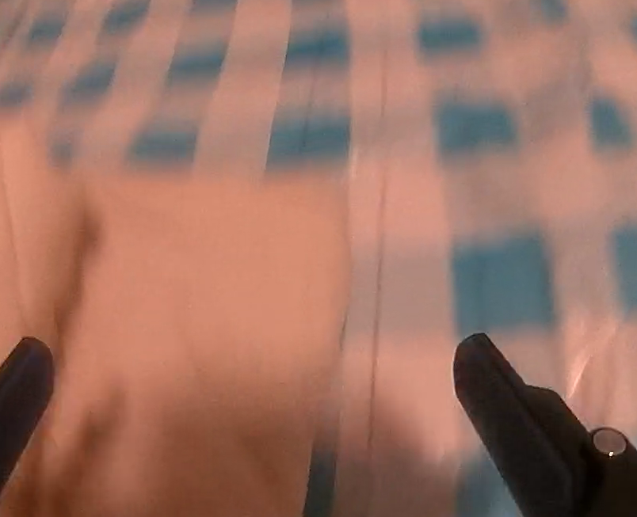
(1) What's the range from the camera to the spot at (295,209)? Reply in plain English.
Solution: That's 0.246 m.
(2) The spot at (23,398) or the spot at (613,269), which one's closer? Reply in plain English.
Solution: I'd say the spot at (23,398).
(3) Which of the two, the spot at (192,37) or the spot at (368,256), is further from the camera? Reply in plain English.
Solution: Farther: the spot at (192,37)
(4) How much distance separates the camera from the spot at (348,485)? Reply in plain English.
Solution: Looks like 0.201 m.
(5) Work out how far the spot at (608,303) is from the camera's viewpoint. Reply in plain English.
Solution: About 0.212 m from the camera.
